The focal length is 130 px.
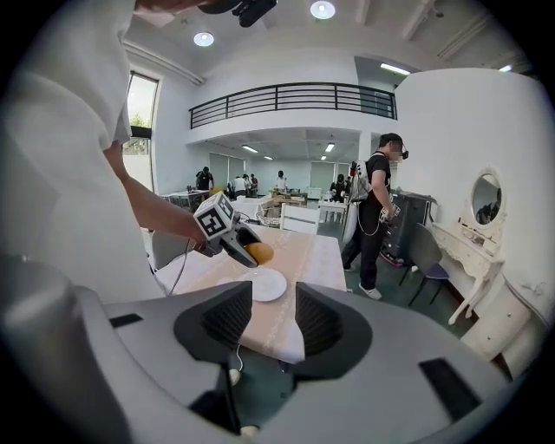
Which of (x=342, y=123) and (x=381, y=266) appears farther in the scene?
(x=342, y=123)

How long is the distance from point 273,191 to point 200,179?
2.536 m

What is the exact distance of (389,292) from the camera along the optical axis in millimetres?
1106

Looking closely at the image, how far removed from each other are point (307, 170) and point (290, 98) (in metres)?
3.026

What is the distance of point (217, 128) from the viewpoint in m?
3.272

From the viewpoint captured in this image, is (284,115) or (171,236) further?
(284,115)

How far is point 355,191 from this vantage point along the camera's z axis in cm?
106.0

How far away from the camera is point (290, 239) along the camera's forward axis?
2.530ft

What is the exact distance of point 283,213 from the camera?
4.086 feet

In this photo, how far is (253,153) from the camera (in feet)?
18.405

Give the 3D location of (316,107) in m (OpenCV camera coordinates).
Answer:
(0.975, -2.759, 2.611)

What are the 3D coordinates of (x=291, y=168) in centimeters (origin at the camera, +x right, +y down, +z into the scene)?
(65.4, -219.5, 547.9)

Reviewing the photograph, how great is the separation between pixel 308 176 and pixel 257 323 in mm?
5717

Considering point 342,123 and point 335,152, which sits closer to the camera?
point 342,123

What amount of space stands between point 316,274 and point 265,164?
5857 mm

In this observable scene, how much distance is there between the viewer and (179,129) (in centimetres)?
325.1

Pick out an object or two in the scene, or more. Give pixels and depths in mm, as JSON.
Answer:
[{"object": "food", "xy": [258, 252], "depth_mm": 325}, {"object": "plate", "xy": [264, 285], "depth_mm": 413}]

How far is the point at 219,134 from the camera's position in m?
3.300
